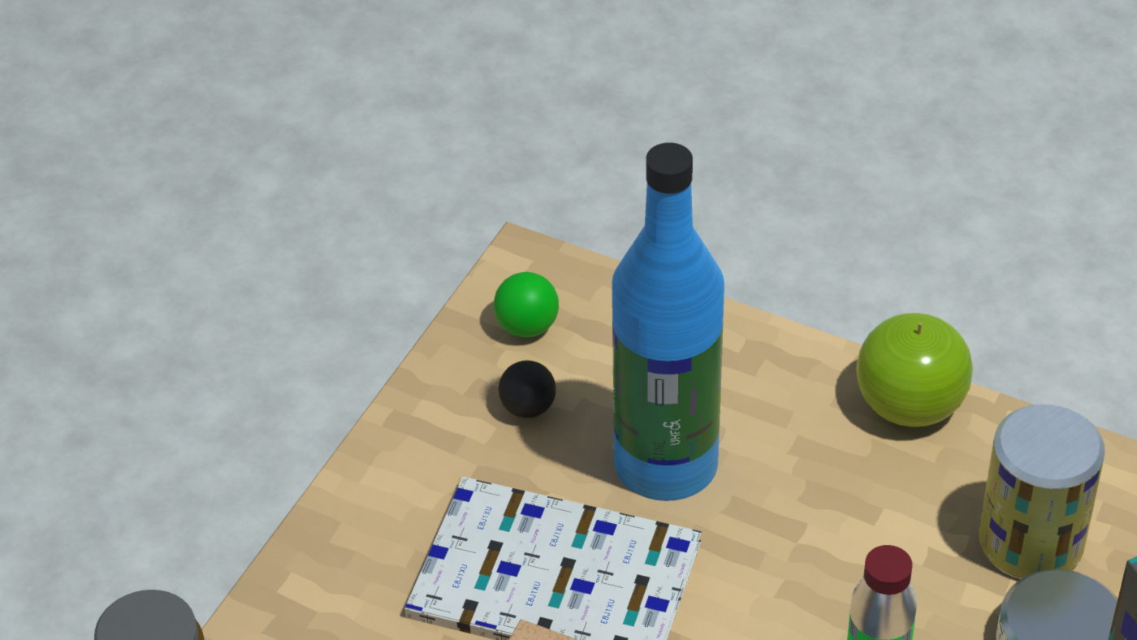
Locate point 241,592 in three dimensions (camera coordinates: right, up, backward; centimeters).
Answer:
(-22.9, -19.1, -169.3)

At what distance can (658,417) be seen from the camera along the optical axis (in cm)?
167.5

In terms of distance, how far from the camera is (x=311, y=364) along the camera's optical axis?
291.2 cm

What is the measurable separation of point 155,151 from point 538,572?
64.20 inches

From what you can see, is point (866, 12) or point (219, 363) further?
point (866, 12)

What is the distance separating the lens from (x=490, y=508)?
1726 mm

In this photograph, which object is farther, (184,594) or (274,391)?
(274,391)

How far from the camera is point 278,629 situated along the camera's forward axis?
1.67 m

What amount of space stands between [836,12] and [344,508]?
177.4 centimetres

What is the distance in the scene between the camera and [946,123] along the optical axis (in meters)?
3.18

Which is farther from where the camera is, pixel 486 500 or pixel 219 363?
pixel 219 363

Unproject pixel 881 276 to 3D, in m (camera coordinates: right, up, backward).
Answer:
(0.387, 0.054, -2.991)

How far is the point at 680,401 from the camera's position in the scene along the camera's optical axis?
166.3cm

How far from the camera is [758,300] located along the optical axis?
296.7 cm

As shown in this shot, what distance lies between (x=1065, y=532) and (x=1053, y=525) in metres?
0.01

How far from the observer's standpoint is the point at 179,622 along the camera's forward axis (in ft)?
4.96

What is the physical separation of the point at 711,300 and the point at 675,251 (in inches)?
1.93
